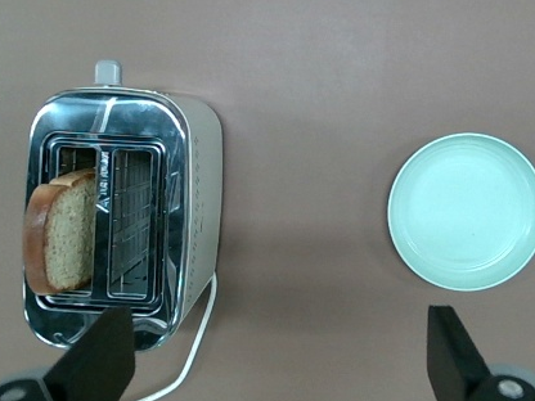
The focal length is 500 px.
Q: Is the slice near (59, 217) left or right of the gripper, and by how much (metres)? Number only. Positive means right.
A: -0.212
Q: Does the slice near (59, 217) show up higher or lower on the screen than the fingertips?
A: higher
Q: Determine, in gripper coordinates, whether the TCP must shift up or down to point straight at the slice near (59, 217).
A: down
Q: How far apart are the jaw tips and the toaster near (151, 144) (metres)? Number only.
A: 0.330
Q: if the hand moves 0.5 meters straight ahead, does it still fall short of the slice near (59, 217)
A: no
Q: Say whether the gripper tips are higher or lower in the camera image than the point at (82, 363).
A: higher
